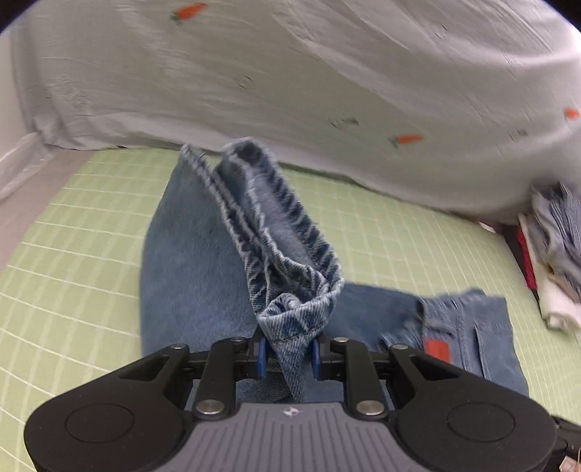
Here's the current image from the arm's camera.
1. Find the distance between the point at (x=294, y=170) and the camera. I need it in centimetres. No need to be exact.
54 cm.
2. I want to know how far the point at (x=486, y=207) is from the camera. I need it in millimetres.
595 mm.
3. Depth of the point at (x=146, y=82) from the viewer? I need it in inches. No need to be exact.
16 in.
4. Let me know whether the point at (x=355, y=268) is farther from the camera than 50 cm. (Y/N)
N.
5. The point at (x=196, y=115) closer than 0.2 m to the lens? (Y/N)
N.
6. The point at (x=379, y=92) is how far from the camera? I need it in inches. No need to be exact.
16 in.
